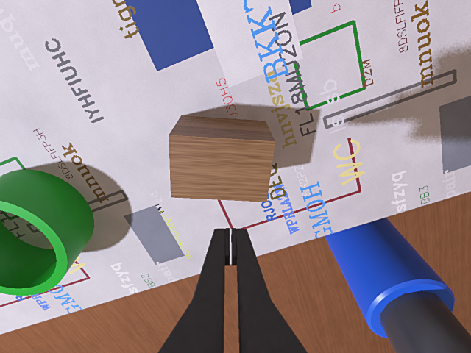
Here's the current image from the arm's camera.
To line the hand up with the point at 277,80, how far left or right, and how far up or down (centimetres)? 3.6 centimeters right; 4.9 centimeters up
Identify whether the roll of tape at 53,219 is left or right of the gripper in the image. left
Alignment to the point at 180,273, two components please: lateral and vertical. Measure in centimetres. 5.1 centimeters left; 13.9 centimeters down
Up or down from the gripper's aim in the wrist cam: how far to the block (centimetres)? 0.8 centimeters up
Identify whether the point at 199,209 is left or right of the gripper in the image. left
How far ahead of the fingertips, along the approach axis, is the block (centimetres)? 6.5 centimeters
